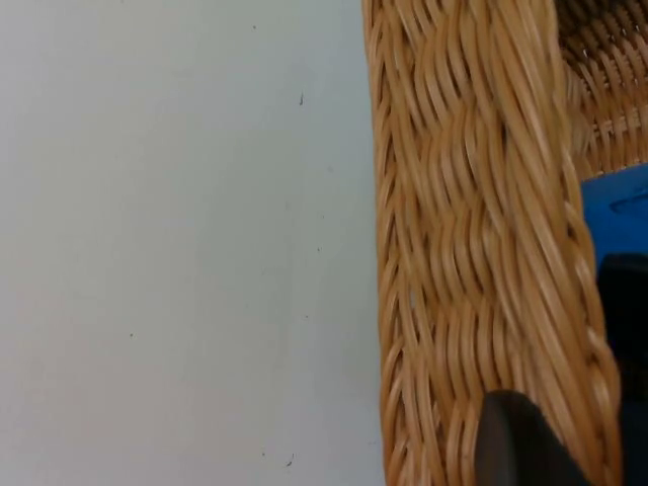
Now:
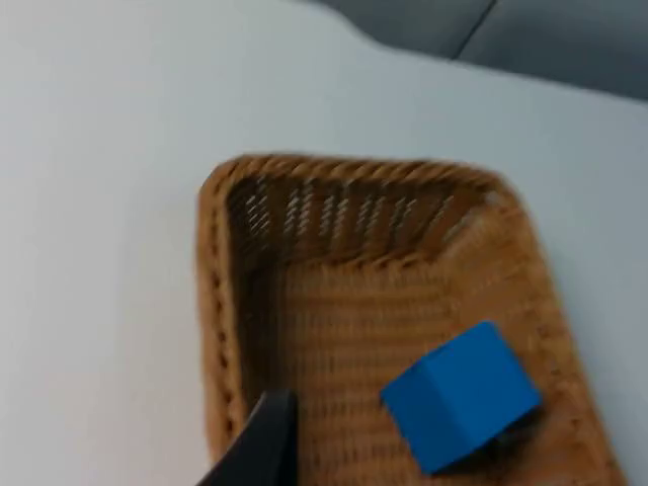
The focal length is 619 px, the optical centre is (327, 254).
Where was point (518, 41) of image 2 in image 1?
out of view
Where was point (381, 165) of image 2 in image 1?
out of view
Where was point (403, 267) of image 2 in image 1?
out of view
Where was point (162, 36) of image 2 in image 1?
out of view
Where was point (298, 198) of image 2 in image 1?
out of view
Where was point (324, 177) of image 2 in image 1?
out of view
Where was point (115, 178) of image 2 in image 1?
out of view
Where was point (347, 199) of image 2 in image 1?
out of view
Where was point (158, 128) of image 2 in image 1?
out of view
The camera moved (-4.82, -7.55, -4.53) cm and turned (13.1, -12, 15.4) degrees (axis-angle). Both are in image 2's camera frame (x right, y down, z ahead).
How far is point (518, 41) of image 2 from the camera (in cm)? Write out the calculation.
In image 1: out of view, so can't triangulate
Depth by eye ≈ 58.7 cm
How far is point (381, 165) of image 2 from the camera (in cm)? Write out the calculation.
In image 1: out of view, so can't triangulate
Depth by eye ≈ 35.4 cm
